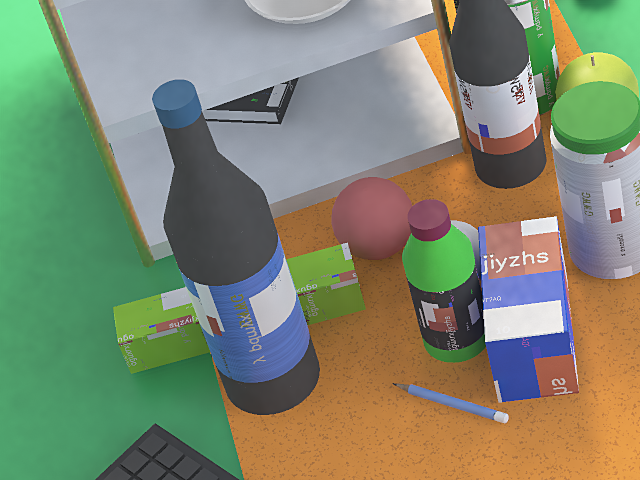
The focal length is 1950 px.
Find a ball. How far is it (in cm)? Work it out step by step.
Position in the image: (372, 218)
Opposite edges: (369, 259), (372, 177)
Size in the image = sqrt((372 - 369)**2 + (259 - 177)**2) = 82 px
Actual size ~ 6.5 cm
Depth = focal length * actual size / size in the image = 1950 * 6.5 / 82 = 154.6 cm
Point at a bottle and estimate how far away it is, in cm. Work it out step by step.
Position in the image: (233, 265)
Opposite edges: (177, 262), (276, 229)
Size in the image = sqrt((276 - 177)**2 + (262 - 229)**2) = 104 px
Actual size ~ 7.4 cm
Depth = focal length * actual size / size in the image = 1950 * 7.4 / 104 = 138.8 cm
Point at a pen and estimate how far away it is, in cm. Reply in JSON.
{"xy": [454, 402], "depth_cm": 145.7}
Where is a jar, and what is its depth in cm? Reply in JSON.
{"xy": [599, 176], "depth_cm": 142.8}
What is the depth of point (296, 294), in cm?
145.4
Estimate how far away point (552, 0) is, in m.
1.755
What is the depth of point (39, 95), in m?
1.812
